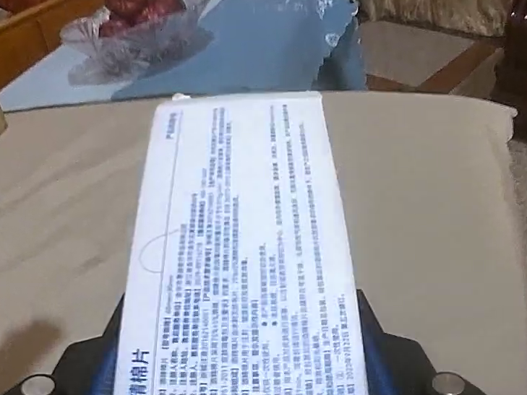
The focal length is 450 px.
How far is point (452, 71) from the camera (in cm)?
155.7
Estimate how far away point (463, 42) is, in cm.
178.2
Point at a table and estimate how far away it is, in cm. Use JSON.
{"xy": [25, 200], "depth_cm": 44.4}
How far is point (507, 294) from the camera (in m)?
0.25
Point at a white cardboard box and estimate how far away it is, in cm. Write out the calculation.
Pixel: (242, 265)
Edge pixels: (127, 280), (353, 271)
Apparent span = sqrt((353 - 127)^2 + (280 - 271)^2) = 226 px
Actual span ≈ 5.5 cm
Depth = focal length * actual span / apparent span = 450 * 5.5 / 226 = 11.0 cm
